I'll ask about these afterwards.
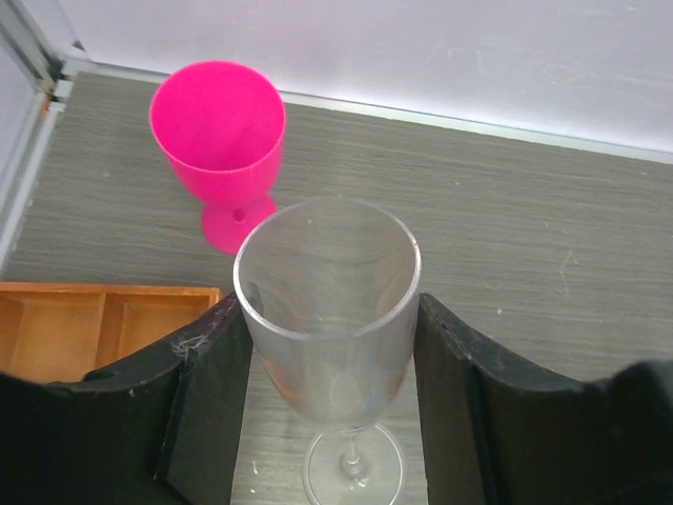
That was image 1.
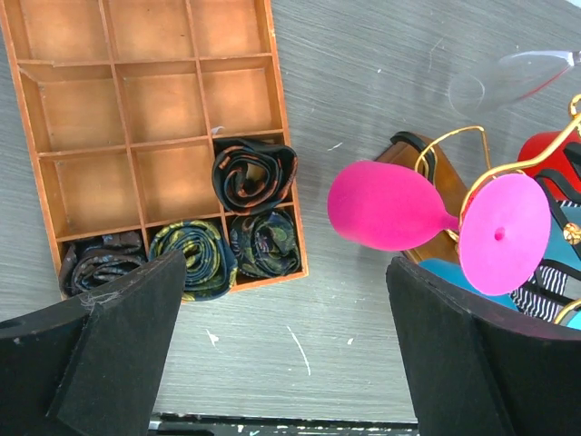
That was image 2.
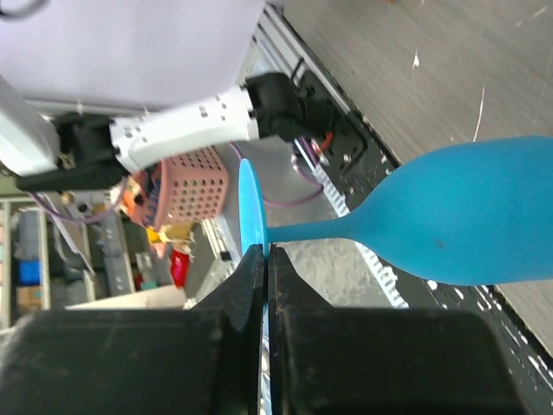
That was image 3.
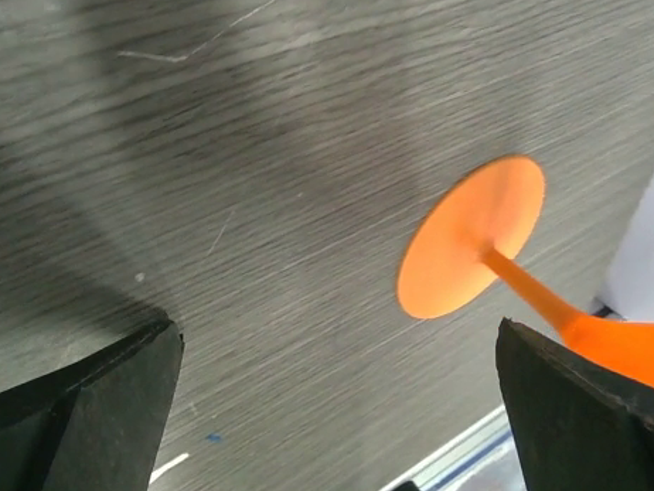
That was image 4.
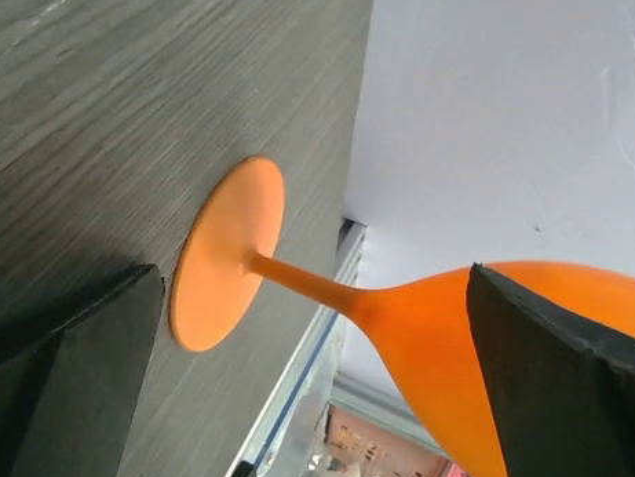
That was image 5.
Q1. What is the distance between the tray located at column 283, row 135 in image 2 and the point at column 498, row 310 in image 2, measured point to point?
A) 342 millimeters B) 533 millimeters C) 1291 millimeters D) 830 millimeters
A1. A)

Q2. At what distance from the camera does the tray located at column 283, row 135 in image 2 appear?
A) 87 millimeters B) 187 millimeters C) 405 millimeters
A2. C)

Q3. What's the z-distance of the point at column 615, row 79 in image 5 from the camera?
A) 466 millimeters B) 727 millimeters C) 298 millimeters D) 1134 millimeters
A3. C)

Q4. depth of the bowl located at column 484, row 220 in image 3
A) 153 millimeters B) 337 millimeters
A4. A)

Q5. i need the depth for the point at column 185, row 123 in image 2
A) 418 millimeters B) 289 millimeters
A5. A)

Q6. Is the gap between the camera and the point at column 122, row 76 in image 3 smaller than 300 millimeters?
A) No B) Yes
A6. A)

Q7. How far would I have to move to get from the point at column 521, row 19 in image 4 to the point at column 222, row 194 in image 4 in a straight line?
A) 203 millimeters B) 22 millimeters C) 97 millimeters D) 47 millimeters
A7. C)

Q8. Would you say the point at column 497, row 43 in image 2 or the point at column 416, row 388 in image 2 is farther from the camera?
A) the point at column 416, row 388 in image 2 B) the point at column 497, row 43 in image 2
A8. B)

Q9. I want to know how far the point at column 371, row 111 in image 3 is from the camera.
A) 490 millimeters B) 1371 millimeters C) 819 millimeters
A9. A)

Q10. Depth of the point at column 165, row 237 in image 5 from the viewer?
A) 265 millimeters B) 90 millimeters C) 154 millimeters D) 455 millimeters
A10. C)

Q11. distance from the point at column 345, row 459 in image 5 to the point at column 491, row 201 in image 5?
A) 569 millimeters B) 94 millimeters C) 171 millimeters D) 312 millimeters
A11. A)

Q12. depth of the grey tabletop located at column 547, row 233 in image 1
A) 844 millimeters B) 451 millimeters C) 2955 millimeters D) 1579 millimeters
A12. B)

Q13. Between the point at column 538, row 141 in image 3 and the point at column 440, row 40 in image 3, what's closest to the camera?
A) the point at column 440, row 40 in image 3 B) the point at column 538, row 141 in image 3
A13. B)

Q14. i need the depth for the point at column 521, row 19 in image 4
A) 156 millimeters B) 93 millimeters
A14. A)

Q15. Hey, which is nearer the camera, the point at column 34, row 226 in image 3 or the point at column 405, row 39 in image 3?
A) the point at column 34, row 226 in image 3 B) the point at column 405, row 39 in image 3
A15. B)

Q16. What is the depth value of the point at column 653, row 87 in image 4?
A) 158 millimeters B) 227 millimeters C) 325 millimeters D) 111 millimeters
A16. B)

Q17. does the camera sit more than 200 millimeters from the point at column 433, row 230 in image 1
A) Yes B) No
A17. A)

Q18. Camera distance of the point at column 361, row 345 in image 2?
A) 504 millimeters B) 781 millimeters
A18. A)

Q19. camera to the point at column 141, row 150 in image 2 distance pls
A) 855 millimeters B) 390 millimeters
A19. B)

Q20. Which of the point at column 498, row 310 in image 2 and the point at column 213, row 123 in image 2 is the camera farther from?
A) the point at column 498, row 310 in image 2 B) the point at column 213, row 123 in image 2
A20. B)

